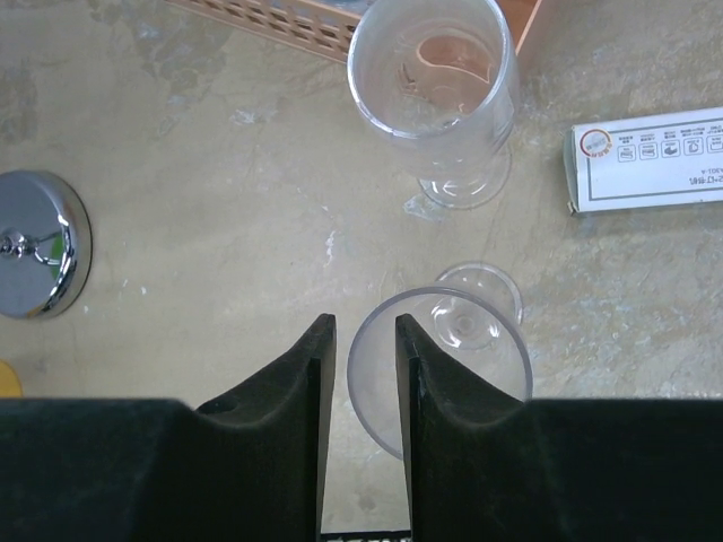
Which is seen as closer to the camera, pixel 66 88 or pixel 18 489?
pixel 18 489

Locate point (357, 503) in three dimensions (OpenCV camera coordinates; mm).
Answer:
(-9, 183, 356)

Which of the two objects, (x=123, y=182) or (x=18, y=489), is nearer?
(x=18, y=489)

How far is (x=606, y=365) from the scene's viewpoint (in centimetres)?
30.4

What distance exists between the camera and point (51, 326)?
438mm

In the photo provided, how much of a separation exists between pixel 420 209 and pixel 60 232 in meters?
0.333

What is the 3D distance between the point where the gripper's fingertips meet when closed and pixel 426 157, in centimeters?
7.4

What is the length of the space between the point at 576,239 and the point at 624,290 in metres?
0.046

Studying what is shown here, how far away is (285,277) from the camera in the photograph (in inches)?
14.45

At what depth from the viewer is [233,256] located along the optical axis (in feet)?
1.245

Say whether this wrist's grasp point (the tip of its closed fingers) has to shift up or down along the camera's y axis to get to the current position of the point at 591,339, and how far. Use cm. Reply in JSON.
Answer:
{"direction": "down", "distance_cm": 2.7}

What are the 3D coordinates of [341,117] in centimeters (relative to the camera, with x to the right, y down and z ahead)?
(-2.2, -12.6, 35.0)

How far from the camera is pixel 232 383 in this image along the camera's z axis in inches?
15.11

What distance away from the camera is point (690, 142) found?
0.257 metres

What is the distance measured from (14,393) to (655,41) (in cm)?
63.9

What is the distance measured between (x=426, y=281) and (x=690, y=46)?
232 mm

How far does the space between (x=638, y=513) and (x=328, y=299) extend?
33.2cm

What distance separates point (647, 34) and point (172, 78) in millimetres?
375

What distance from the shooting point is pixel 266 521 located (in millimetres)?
64

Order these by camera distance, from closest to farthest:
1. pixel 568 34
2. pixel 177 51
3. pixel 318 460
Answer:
pixel 318 460, pixel 568 34, pixel 177 51

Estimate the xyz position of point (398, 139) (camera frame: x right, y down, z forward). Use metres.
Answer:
(0.011, -0.051, 0.163)

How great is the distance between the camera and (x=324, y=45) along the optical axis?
32.9 cm

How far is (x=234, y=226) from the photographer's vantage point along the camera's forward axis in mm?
378

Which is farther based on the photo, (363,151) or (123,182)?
(123,182)

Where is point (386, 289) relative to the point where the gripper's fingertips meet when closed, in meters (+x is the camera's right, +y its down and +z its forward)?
(0.015, -0.006, 0.195)

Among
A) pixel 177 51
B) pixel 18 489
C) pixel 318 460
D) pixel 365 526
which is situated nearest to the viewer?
pixel 18 489

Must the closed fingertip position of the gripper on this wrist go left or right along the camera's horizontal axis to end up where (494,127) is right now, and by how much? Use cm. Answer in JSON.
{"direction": "right", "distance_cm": 4.9}
